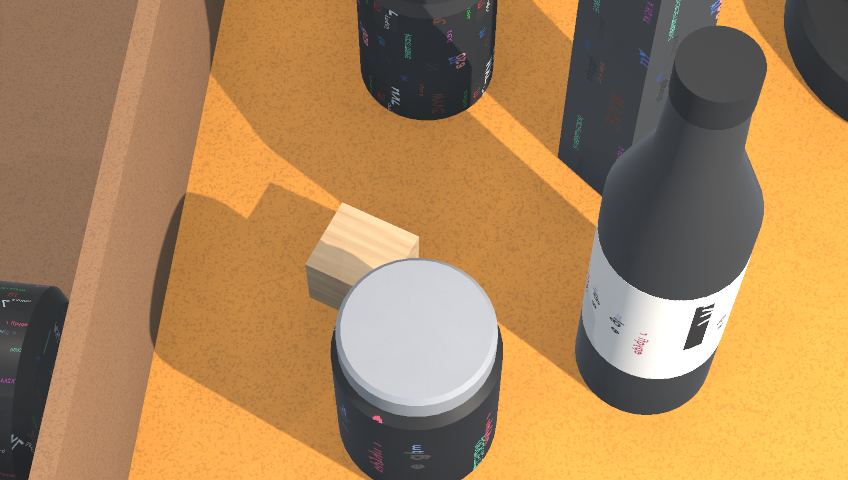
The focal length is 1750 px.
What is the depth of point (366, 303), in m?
0.679
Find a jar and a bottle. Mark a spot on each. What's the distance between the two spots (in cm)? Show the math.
Jar: at (417, 371), depth ≈ 66.6 cm
Bottle: at (675, 232), depth ≈ 62.7 cm
Gap across the image ≈ 10.6 cm
Depth gap = 66.6 - 62.7 = 3.9 cm
Distance = √(gap across the image² + depth gap²) = √(10.6² + 3.9²) = 11.3 cm
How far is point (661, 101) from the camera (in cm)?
74.4
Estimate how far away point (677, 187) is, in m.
0.614
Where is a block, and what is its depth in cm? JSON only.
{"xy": [354, 253], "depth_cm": 76.1}
